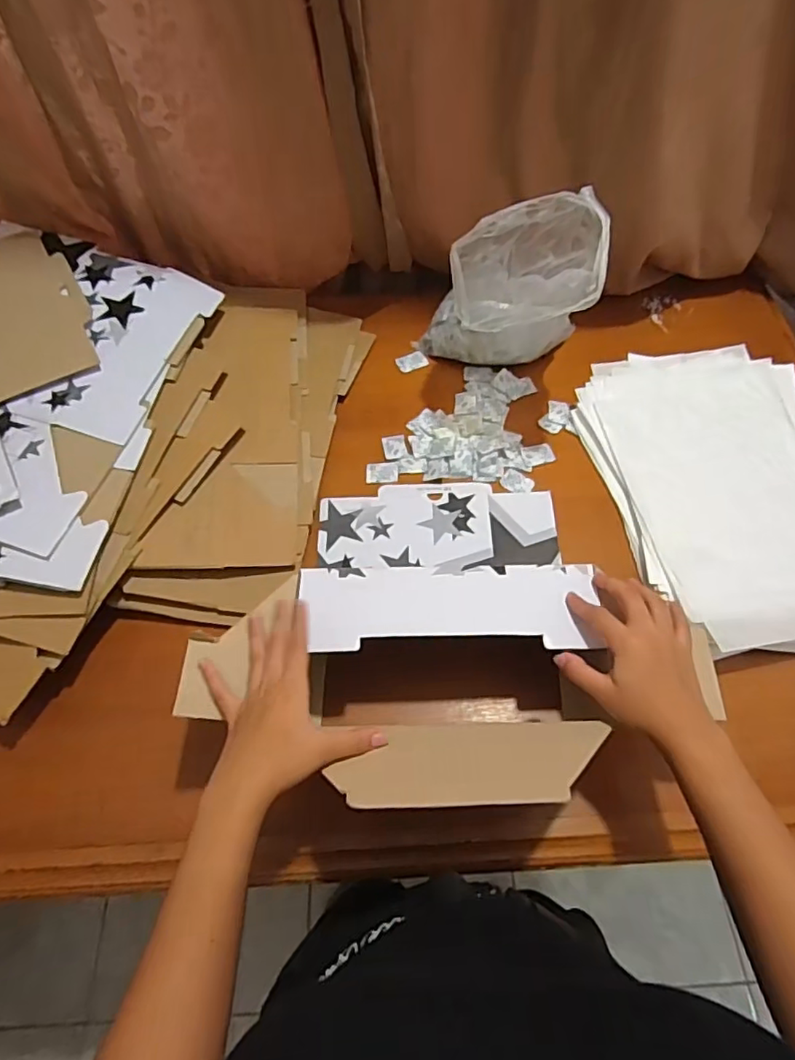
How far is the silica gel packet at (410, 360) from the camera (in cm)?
82.2
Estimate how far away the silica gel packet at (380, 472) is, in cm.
72.6
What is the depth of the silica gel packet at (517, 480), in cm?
71.4
